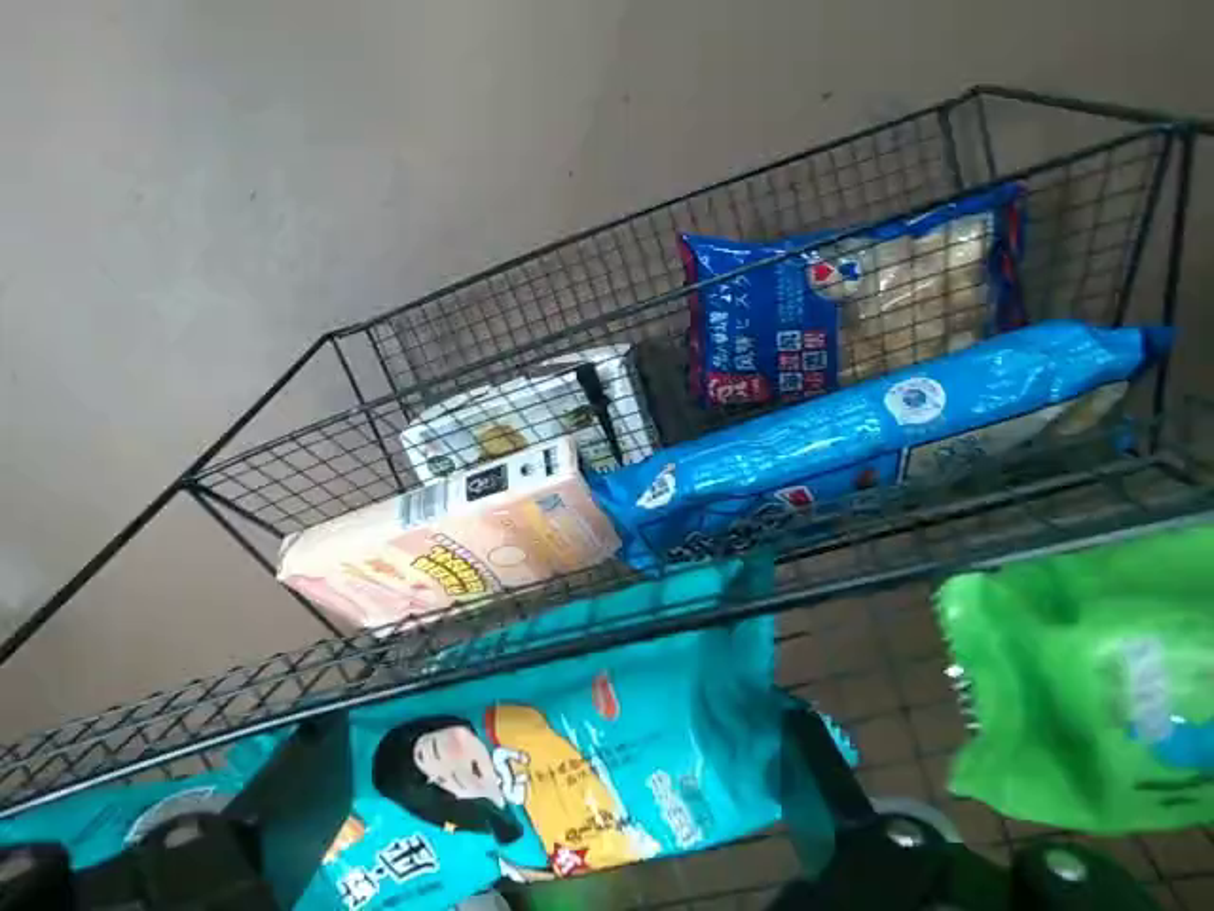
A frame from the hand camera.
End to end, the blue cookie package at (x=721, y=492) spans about 22.1 cm.
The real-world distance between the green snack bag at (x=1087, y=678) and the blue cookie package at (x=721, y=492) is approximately 19.0 cm.
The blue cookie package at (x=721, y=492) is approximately 4.3 cm in width.
